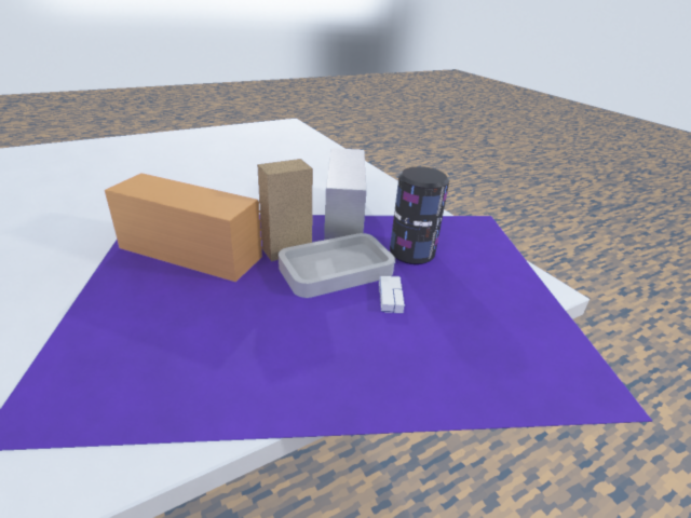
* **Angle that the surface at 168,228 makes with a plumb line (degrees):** 0
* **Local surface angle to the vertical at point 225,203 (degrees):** 90
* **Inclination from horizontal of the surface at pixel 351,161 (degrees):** 0
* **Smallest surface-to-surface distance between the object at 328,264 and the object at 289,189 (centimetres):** 0.7
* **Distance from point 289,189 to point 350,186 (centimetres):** 9.6
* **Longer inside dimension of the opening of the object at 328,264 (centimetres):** 12.6
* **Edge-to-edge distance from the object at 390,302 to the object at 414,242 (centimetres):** 5.0
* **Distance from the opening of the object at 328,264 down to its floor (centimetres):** 1.3
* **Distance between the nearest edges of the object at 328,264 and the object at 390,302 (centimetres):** 0.7
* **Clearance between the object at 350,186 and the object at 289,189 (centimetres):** 2.8
